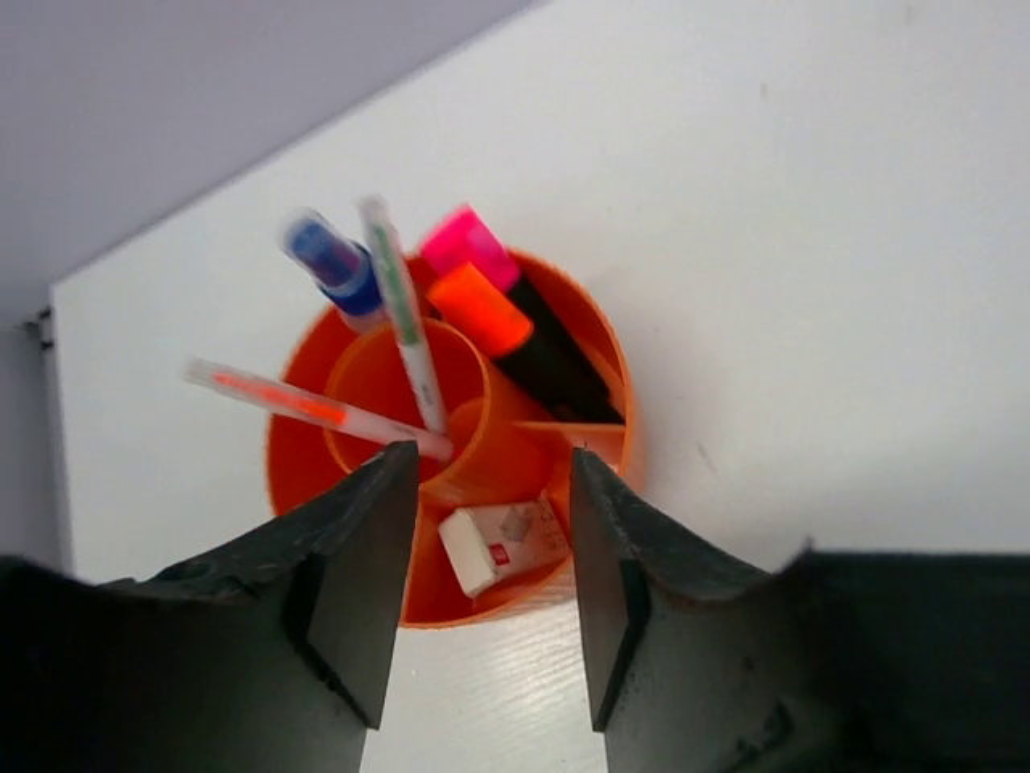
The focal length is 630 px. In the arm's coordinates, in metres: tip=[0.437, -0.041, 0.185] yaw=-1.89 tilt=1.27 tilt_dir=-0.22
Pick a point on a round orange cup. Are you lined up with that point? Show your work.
Round orange cup: pixel (599, 406)
Where the gripper would land if lowered vertically: (605, 553)
Gap right in the image ~ 0.008 m
Gap up in the image ~ 0.054 m
Image right, in the arm's axes = (cos(yaw), sin(yaw)) = (cos(-1.89), sin(-1.89)) = (-0.314, -0.949)
Image up, in the arm's axes = (-sin(yaw), cos(yaw)) = (0.949, -0.314)
Move = gap right * image right + gap up * image up = 0.008 * (-0.314, -0.949) + 0.054 * (0.949, -0.314) = (0.049, -0.025) m
Goal = tip + move = (0.437, -0.041) + (0.049, -0.025) = (0.486, -0.066) m
Length of the move = sqrt(0.049**2 + (-0.025)**2) = 0.055 m
Lined up (within 0.02 m)? 0.055 >= 0.02, so no
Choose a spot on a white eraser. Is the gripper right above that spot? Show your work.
White eraser: pixel (501, 545)
Where the gripper would land if lowered vertically: (605, 553)
Gap right in the image ~ -0.028 m
Gap up in the image ~ -0.005 m
Image right, in the arm's axes = (cos(yaw), sin(yaw)) = (cos(-1.89), sin(-1.89)) = (-0.314, -0.949)
Image up, in the arm's axes = (-sin(yaw), cos(yaw)) = (0.949, -0.314)
Move = gap right * image right + gap up * image up = -0.028 * (-0.314, -0.949) + (-0.005) * (0.949, -0.314) = (0.004, 0.028) m
Goal = tip + move = (0.437, -0.041) + (0.004, 0.028) = (0.441, -0.013) m
Length of the move = sqrt(0.004**2 + 0.028**2) = 0.028 m
Lined up (within 0.02 m)? 0.028 >= 0.02, so no
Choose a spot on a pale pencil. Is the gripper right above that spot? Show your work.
Pale pencil: pixel (404, 327)
Where the gripper would land if lowered vertically: (605, 553)
Gap right in the image ~ -0.043 m
Gap up in the image ~ 0.059 m
Image right, in the arm's axes = (cos(yaw), sin(yaw)) = (cos(-1.89), sin(-1.89)) = (-0.314, -0.949)
Image up, in the arm's axes = (-sin(yaw), cos(yaw)) = (0.949, -0.314)
Move = gap right * image right + gap up * image up = -0.043 * (-0.314, -0.949) + 0.059 * (0.949, -0.314) = (0.069, 0.022) m
Goal = tip + move = (0.437, -0.041) + (0.069, 0.022) = (0.506, -0.019) m
Length of the move = sqrt(0.069**2 + 0.022**2) = 0.072 m
Lined up (within 0.02 m)? 0.072 >= 0.02, so no
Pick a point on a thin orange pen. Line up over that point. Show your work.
Thin orange pen: pixel (284, 403)
Where the gripper would land if lowered vertically: (605, 553)
Gap right in the image ~ -0.076 m
Gap up in the image ~ 0.030 m
Image right, in the arm's axes = (cos(yaw), sin(yaw)) = (cos(-1.89), sin(-1.89)) = (-0.314, -0.949)
Image up, in the arm's axes = (-sin(yaw), cos(yaw)) = (0.949, -0.314)
Move = gap right * image right + gap up * image up = -0.076 * (-0.314, -0.949) + 0.030 * (0.949, -0.314) = (0.052, 0.063) m
Goal = tip + move = (0.437, -0.041) + (0.052, 0.063) = (0.489, 0.022) m
Length of the move = sqrt(0.052**2 + 0.063**2) = 0.082 m
Lined up before moving (within 0.02 m)? 0.082 >= 0.02, so no
